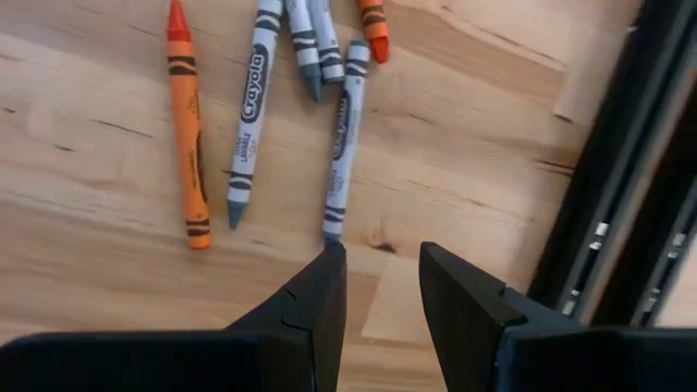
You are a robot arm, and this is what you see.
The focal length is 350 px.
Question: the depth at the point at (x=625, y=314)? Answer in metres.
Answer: 0.194 m

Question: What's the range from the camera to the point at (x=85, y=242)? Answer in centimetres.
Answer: 13.7 cm

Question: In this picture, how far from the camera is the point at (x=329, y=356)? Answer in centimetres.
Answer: 7.3 cm

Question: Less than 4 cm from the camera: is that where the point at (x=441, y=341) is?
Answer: no

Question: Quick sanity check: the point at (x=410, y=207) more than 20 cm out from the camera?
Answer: no

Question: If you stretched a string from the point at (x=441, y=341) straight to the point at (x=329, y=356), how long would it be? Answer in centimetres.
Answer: 3.0 cm

